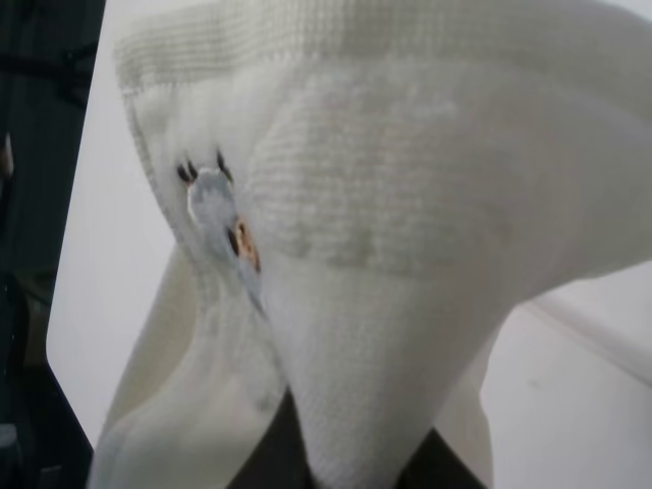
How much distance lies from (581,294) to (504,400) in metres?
0.062

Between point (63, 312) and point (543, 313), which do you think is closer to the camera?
point (543, 313)

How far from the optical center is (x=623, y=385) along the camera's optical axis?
0.805 feet

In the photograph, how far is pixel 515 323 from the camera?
0.911ft

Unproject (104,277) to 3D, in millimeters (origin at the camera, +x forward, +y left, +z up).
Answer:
(613, 220, -31)

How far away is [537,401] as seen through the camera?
27.3 centimetres

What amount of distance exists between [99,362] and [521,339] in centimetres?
47.6

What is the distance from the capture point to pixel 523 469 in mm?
278

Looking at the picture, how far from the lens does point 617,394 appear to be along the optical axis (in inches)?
9.74

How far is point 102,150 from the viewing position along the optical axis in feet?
2.010

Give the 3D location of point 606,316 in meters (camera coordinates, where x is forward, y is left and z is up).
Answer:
(0.249, -0.110, -0.028)

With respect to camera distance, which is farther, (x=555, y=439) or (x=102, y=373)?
(x=102, y=373)

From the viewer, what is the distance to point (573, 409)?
261mm

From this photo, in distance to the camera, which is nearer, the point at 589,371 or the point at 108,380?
the point at 589,371

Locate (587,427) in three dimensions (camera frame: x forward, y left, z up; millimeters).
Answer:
(257, -106, -74)

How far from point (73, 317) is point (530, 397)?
21.39 inches

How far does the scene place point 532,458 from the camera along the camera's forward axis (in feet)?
0.901

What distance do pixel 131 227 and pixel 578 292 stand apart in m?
0.418

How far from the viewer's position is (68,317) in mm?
688

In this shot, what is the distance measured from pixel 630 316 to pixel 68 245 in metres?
0.598

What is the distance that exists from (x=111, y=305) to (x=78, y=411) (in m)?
0.149
